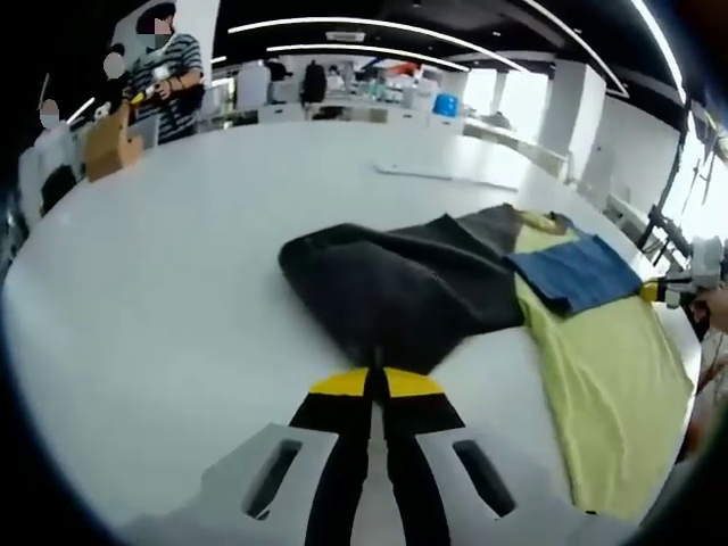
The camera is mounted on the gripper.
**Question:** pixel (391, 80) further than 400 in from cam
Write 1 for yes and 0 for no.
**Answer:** 0

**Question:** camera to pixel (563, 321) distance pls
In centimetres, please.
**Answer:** The depth is 16.0 cm.

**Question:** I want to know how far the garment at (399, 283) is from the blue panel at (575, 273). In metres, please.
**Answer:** 0.228 m or so.

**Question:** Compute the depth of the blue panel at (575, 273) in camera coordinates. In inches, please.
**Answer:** Roughly 8.4 in.

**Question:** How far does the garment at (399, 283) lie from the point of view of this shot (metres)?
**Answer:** The garment at (399, 283) sits about 0.154 m away.

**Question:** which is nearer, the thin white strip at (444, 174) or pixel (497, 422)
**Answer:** Pixel (497, 422) is in front.

